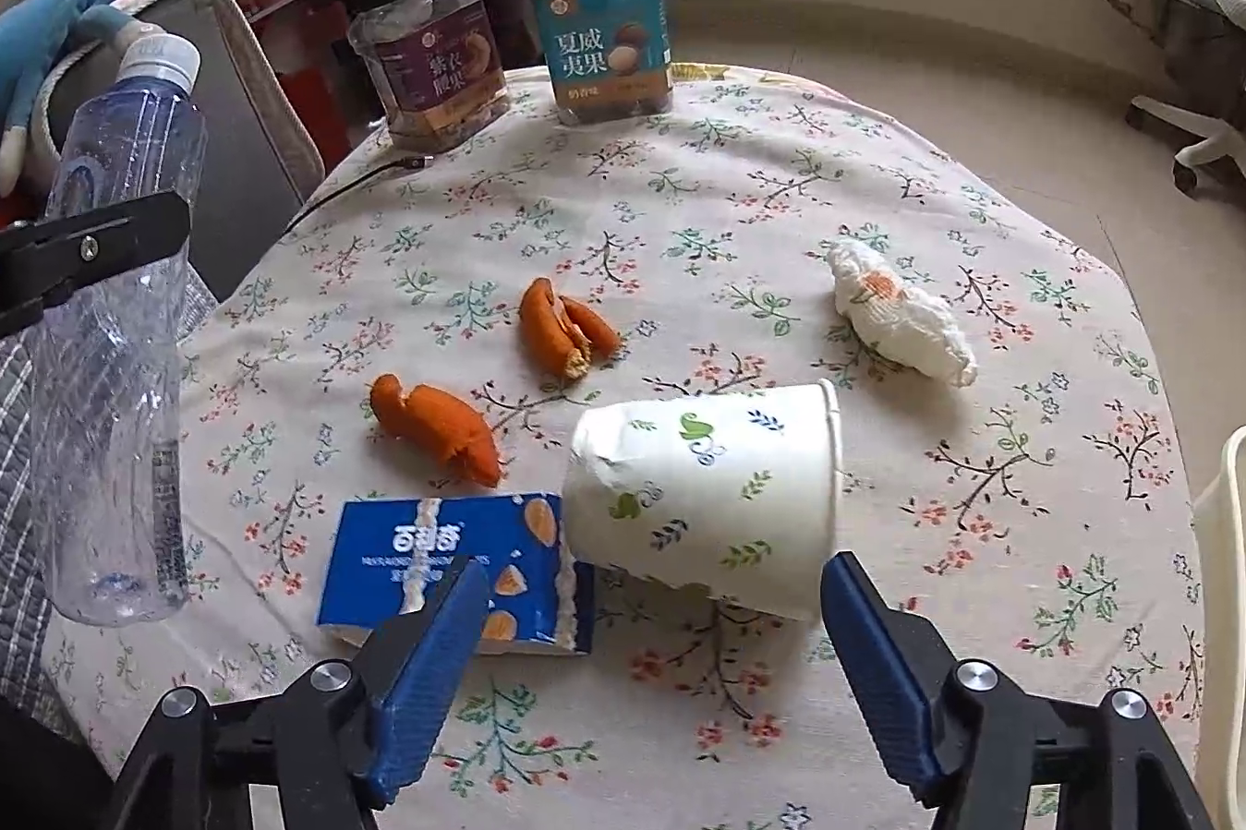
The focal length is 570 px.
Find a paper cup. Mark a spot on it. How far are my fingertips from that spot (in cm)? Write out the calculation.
Where the fingertips would meet: pixel (662, 577), depth: about 12.9 cm
Paper cup: pixel (713, 492), depth: about 15.4 cm
Forward = object depth - fingertip depth = 15.4 - 12.9 = 2.5 cm
Right of the fingertips: about 1.4 cm
Down from the fingertips: about -1.7 cm
Distance = sqrt(forward^2 + right^2 + down^2) = sqrt(2.5^2 + 1.4^2 + (-1.7)^2) = 3.3 cm
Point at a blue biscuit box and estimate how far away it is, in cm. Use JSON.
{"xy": [368, 571], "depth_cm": 18.5}
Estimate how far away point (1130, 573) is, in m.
0.159
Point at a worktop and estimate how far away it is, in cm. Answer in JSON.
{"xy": [751, 784], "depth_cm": 14.7}
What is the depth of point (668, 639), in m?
0.179
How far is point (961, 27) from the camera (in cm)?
107.1
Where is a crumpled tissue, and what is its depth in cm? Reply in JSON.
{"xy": [903, 324], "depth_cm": 21.4}
